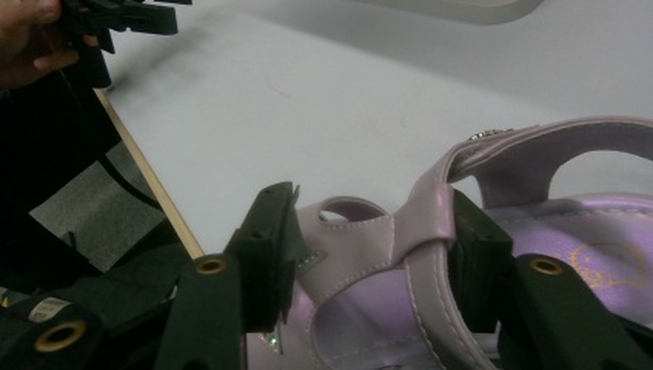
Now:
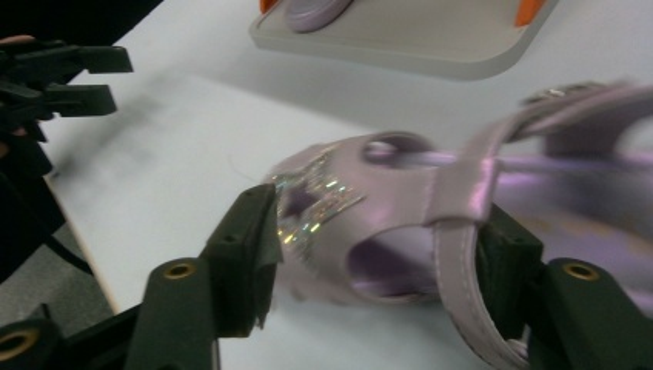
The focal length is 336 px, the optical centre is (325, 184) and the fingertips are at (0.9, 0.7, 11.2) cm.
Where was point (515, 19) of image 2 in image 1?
out of view
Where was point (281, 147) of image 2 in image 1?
[315, 73]
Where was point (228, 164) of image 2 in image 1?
[267, 84]
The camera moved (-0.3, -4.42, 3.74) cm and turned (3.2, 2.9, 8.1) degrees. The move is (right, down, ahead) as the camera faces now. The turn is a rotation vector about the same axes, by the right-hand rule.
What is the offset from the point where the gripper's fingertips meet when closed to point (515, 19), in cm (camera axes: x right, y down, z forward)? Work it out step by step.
In image 1: out of view, so can't triangulate
Depth by eye ≈ 18.5 cm
Right of the camera = (x - centre x) * depth / focal length = (515 - 325) * 18.5 / 336 = 10.5 cm
Down from the camera = (y - centre y) * depth / focal length = (19 - 184) * 18.5 / 336 = -9.1 cm
Offset = (right, down, depth) - fingertips = (10.5, -9.1, 18.5) - (0.9, 0.7, 11.2) = (9.6, -9.8, 7.3) cm
Would the fingertips close on that exact spot? no
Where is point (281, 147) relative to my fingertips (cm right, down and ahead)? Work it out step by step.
In image 1: (315, 73)
Lens distortion: small
With the camera's turn undone = (315, 73) rotated by (-3.2, -2.9, -8.1) degrees = (284, 97)
Parallax in y = 97 - 147 = -50 px
Pixels from centre = 97 - 184 = -87 px
Depth = (focal length * move down - pixels from centre * move ahead) / parallax = (336 * (-4.42) - (-87) * 3.74) / (-50) = (-1485.12 - (-325.38)) / (-50) = -1159.74 / (-50) = 23.2 cm
Right of the camera = (x - centre x) * depth / focal length = (281 - 325) * 23.2 / 336 = -3.0 cm
Down from the camera = (y - centre y) * depth / focal length = (147 - 184) * 23.2 / 336 = -2.6 cm
Offset = (right, down, depth) - fingertips = (-3.0, -2.6, 23.2) - (0.9, 0.7, 11.2) = (-3.9, -3.3, 12.0) cm
Would the fingertips close on that exact spot? no
